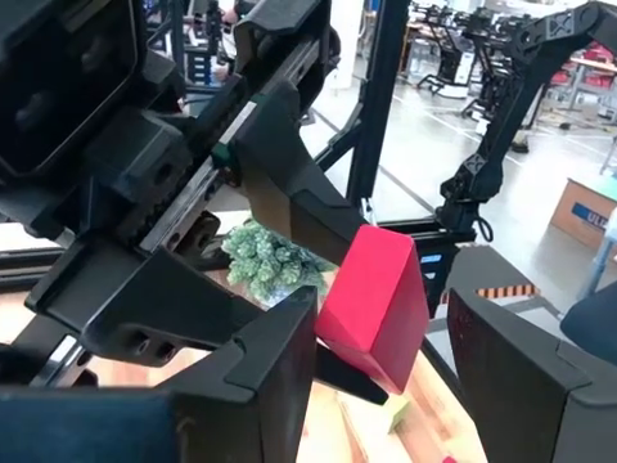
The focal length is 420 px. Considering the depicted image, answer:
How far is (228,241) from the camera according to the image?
0.557 metres

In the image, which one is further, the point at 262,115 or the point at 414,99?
the point at 414,99

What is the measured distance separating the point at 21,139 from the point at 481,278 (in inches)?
101.12

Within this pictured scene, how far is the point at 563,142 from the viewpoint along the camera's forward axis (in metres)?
4.989

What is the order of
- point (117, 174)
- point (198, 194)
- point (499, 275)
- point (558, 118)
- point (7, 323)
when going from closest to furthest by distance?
point (117, 174)
point (198, 194)
point (7, 323)
point (499, 275)
point (558, 118)

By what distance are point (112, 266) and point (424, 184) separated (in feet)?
11.016

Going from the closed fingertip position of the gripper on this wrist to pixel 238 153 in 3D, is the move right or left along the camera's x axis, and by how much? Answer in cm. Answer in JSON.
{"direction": "left", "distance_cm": 4.3}

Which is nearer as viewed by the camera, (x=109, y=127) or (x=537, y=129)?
(x=109, y=127)

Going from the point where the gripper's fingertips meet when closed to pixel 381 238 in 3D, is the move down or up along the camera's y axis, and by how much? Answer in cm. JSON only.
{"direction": "up", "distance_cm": 1.8}

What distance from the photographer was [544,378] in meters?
0.062

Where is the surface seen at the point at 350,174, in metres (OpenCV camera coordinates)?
(0.069, -0.093, 0.676)

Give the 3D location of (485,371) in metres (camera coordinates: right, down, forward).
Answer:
(0.037, 0.029, 0.082)

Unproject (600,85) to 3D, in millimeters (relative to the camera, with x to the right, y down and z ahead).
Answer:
(3825, -1916, 5052)

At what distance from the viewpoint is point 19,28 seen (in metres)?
0.092

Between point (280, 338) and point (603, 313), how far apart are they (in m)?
1.468

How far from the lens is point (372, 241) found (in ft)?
0.334

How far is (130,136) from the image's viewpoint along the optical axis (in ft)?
0.404

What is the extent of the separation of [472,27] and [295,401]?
5.470 meters

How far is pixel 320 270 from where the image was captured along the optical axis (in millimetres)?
546

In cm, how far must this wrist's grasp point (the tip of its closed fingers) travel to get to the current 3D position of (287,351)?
4.4

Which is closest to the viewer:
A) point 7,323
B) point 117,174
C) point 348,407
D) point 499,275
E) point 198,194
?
point 117,174

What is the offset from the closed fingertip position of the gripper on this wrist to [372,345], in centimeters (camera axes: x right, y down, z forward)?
(-0.7, 0.6, -1.2)

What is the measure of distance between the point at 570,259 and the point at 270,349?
3.254 meters

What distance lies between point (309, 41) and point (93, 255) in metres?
0.108

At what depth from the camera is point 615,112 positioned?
4930 mm

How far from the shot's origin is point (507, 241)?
2.905m

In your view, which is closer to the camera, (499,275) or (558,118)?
(499,275)
